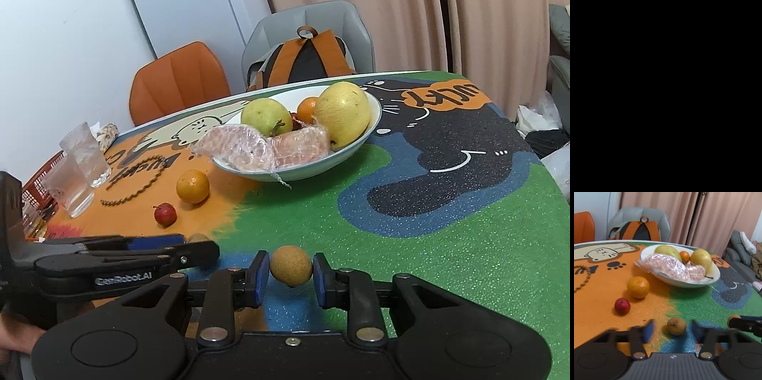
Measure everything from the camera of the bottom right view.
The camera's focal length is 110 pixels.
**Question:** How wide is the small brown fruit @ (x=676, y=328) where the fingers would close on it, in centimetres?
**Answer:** about 2.8 cm

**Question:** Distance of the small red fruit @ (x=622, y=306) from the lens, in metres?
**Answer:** about 0.159 m

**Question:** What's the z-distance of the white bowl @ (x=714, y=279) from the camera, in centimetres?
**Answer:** about 25.0 cm

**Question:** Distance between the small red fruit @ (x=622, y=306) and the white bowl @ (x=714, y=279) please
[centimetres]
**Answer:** about 20.0 cm

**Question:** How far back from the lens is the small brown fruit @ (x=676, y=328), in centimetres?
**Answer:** about 15.1 cm

